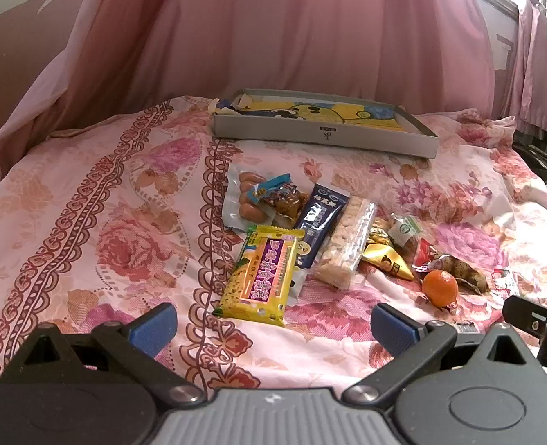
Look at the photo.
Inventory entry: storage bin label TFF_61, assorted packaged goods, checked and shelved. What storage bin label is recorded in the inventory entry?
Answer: The recorded storage bin label is TFF_61.
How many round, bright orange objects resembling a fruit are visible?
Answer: There is one such object.
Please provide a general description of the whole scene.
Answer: Assorted packaged items and a round orange object lie on a pink floral cloth, with a shallow grey box behind them. Pink curtains hang in the background. Dark gripper parts are visible along the lower edge of the photo.
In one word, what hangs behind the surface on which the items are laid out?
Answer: Curtains
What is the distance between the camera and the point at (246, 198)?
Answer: 34.0 centimetres
